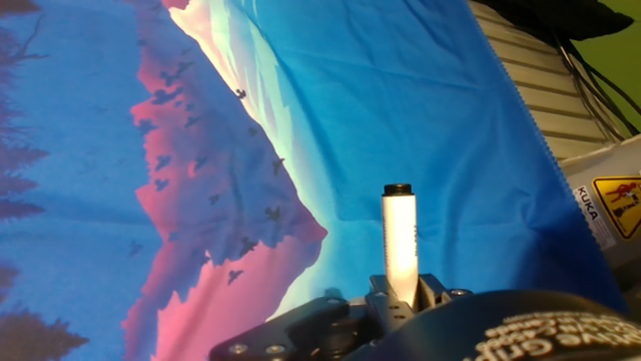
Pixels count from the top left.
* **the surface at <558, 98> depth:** 69 cm
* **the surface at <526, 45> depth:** 74 cm
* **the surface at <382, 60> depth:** 55 cm
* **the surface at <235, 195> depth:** 36 cm
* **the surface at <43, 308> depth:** 27 cm
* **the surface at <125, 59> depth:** 39 cm
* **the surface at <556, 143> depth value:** 62 cm
